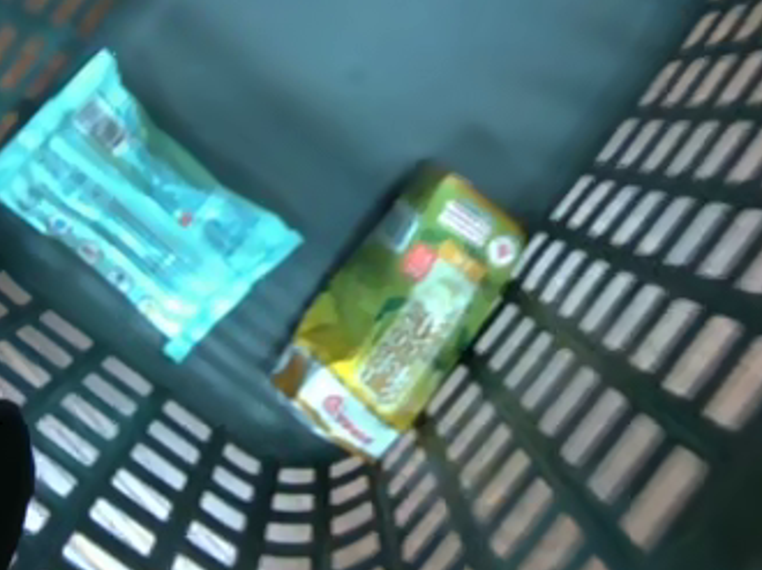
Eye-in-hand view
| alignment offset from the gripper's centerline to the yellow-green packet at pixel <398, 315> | 0.006 m to the left, then 0.132 m down |
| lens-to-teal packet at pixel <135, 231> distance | 0.350 m |
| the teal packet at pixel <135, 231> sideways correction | 0.129 m to the left |
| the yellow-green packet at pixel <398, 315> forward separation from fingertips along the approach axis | 0.204 m |
